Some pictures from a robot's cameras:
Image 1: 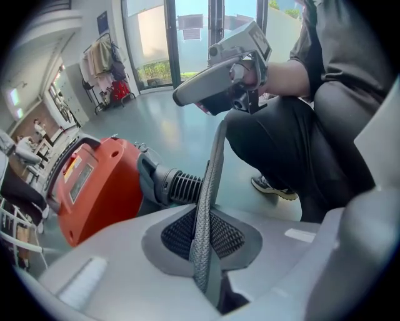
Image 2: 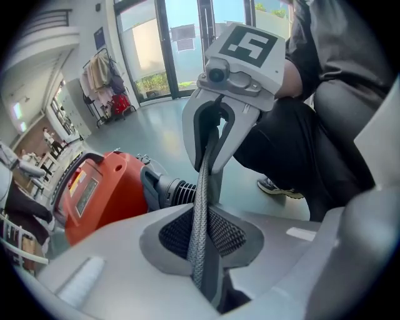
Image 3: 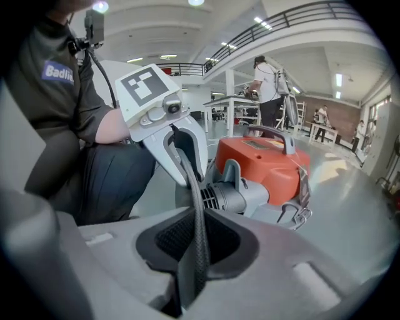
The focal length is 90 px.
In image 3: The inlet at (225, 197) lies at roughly 12.6 centimeters from the camera.
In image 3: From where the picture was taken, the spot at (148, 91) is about 10.4 centimeters away.
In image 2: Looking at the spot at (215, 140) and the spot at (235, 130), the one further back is the spot at (215, 140).
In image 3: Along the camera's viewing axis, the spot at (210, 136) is 208.8 centimeters out.
